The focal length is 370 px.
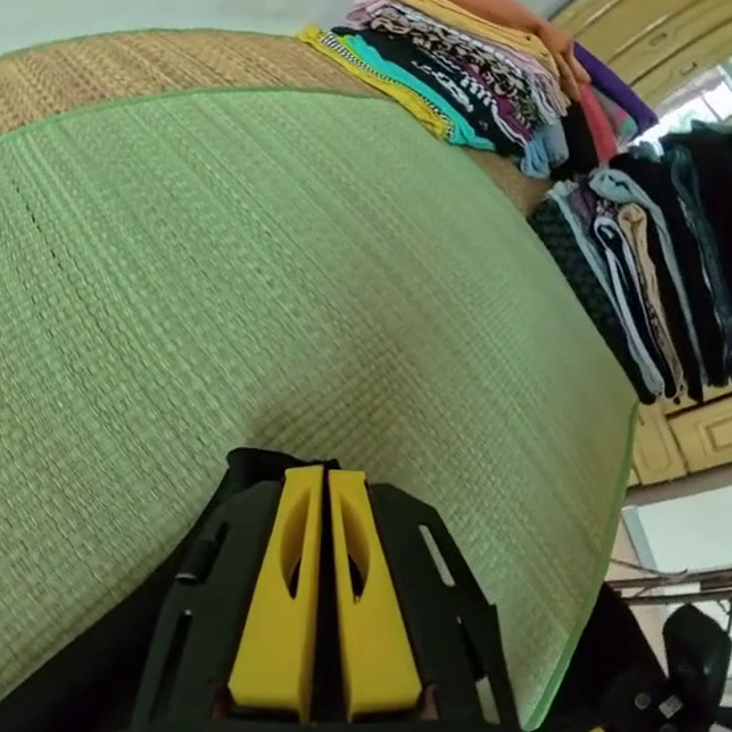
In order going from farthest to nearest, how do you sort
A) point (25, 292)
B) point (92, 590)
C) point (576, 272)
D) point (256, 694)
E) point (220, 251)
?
point (576, 272), point (220, 251), point (25, 292), point (92, 590), point (256, 694)

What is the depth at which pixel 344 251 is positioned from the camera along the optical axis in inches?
11.78

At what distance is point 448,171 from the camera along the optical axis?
525 millimetres

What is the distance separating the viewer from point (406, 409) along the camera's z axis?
0.830ft

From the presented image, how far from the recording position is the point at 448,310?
0.337 meters

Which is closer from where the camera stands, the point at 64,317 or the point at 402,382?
the point at 64,317

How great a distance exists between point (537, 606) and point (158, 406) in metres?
0.297

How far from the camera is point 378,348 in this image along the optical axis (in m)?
0.266

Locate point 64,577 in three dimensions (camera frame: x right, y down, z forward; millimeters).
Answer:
(-128, 80, 107)

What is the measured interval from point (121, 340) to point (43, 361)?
1.68 inches

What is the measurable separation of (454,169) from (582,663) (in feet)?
2.077

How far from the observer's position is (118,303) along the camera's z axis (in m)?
0.182

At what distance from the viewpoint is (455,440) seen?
263mm

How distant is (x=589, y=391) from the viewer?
0.442 metres

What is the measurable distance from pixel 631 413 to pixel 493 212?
36.3 centimetres

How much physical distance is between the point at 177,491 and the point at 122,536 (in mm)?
33

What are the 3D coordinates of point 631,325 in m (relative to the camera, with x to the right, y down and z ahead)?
(0.426, -0.094, 0.540)

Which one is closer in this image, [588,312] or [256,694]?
[256,694]

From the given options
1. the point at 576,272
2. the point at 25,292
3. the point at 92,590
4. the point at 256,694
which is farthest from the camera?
the point at 576,272

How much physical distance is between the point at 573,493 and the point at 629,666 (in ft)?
0.586

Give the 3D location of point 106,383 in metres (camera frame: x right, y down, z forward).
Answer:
(-0.126, 0.001, 0.159)

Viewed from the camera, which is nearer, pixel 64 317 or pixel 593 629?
pixel 64 317

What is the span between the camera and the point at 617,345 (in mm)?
573
